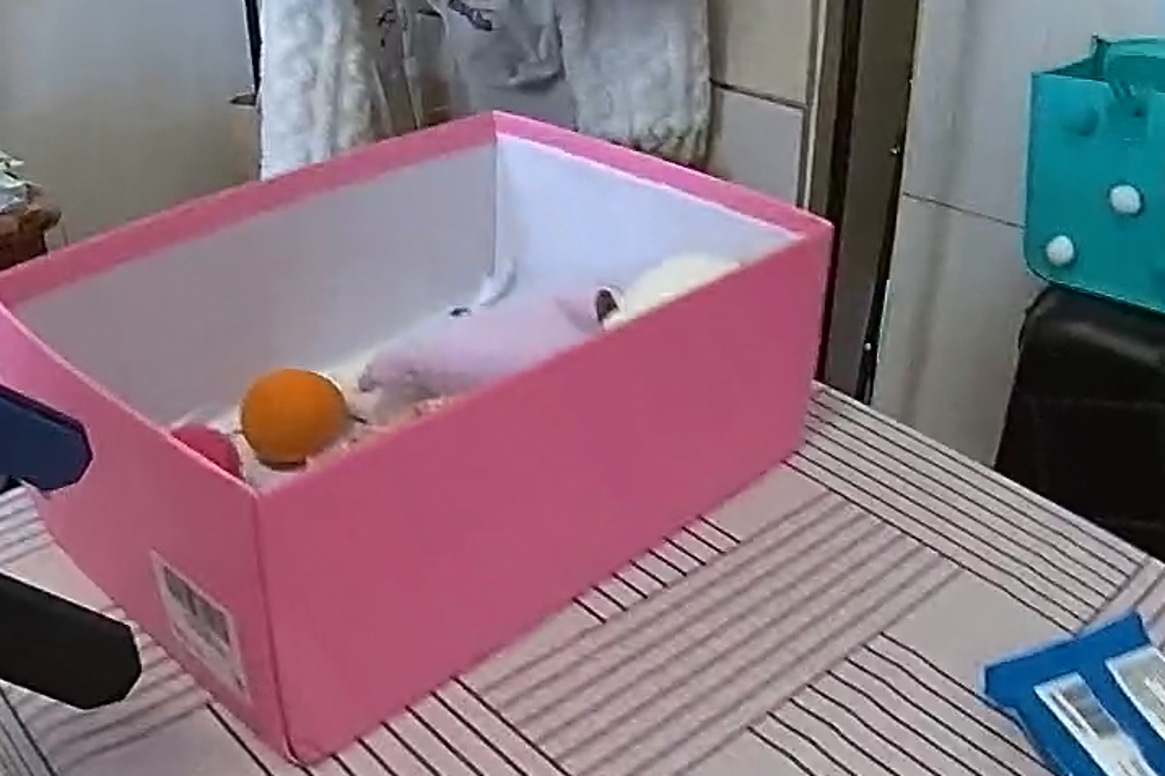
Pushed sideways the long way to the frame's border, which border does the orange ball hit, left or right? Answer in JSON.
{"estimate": "right"}
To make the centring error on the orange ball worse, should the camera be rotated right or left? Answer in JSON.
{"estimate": "right"}
